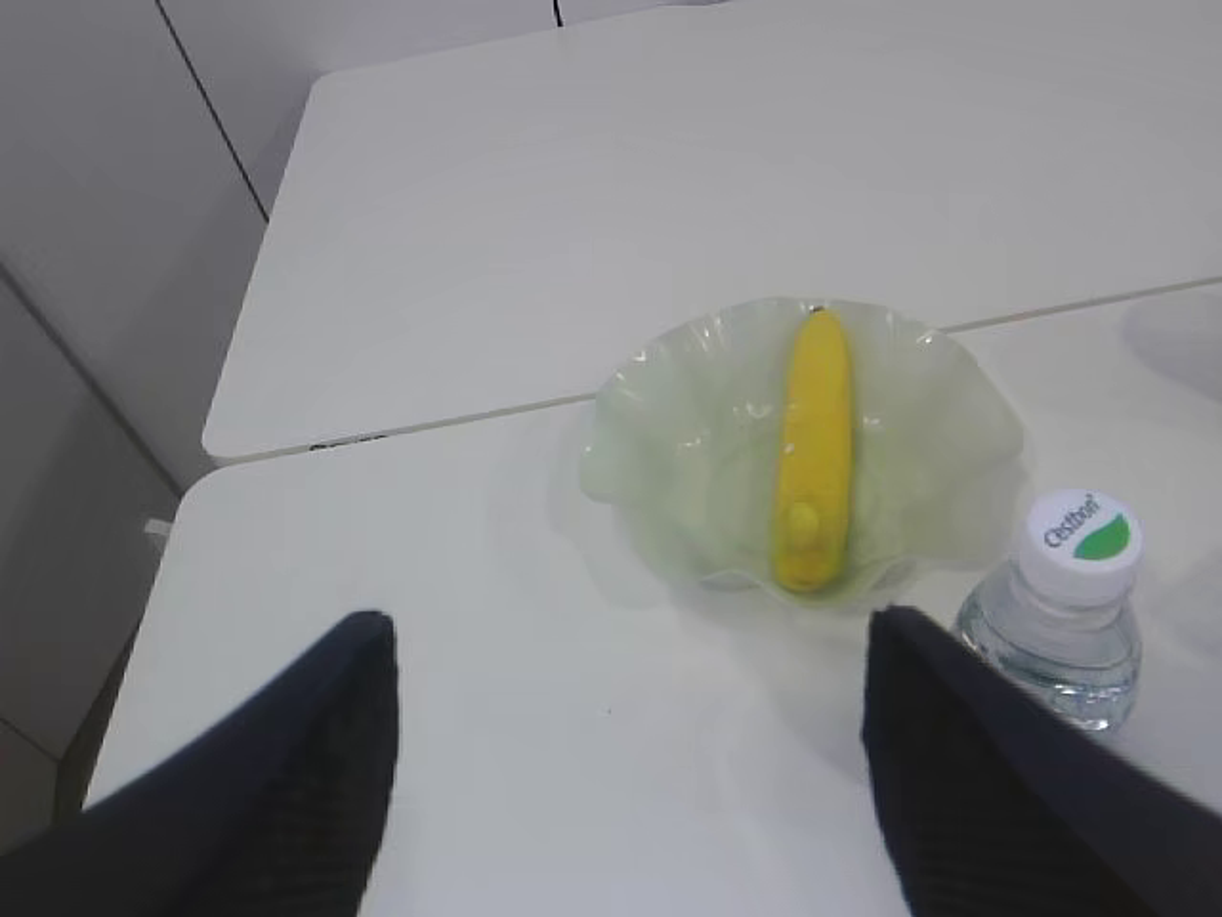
The width of the yellow banana is 36 millimeters.
In camera coordinates, the yellow banana has a depth of 488 millimeters.
